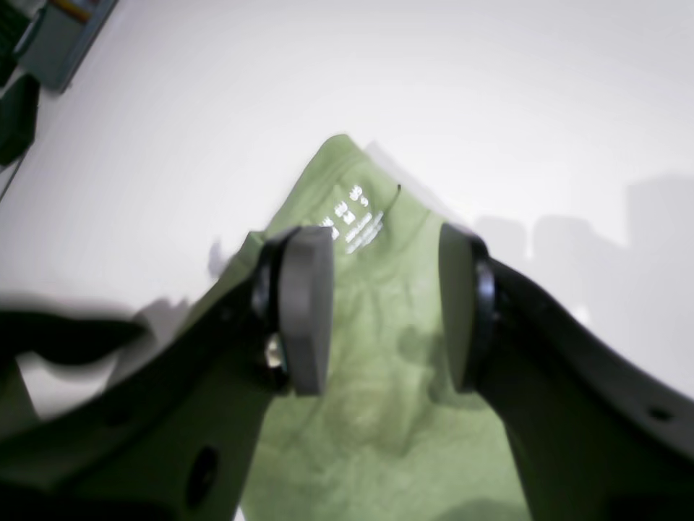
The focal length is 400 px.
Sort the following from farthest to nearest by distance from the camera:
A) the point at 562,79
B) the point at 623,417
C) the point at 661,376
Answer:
the point at 562,79 > the point at 661,376 > the point at 623,417

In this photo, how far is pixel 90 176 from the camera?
0.48 meters

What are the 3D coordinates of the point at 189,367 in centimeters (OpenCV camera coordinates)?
(-2.6, 1.8, 6.8)

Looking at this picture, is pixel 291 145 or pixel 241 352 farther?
pixel 291 145

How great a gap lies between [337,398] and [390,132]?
0.582ft

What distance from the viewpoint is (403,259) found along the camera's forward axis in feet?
0.79

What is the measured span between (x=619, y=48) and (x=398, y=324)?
0.649 feet

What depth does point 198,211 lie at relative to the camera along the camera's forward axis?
358mm

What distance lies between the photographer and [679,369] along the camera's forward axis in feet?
0.51

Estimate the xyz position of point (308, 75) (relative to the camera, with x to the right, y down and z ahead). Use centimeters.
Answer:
(-3.1, -15.4, 33.4)

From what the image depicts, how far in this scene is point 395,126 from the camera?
0.27 metres

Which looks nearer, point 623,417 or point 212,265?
point 623,417

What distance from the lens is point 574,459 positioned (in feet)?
0.19

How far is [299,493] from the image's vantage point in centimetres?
23.0

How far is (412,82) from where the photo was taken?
27.5 centimetres

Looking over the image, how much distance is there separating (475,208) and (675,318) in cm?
10.9

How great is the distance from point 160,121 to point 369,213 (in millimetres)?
296

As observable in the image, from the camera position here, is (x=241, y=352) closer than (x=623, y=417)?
No

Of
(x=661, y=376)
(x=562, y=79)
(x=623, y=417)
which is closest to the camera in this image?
(x=623, y=417)

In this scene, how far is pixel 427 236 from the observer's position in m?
0.24

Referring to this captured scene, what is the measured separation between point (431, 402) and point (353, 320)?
69 millimetres

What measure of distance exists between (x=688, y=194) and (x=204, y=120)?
15.08 inches

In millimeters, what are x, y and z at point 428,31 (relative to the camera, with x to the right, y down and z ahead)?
(59, -165, 281)
